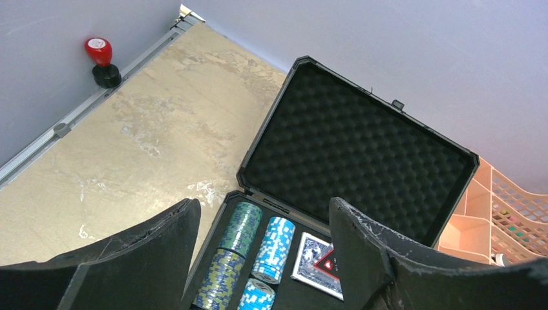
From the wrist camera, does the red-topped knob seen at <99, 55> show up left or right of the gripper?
left
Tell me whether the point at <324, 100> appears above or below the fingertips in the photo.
above
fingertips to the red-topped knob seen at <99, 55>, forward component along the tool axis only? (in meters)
0.325
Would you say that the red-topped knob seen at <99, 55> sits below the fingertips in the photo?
no
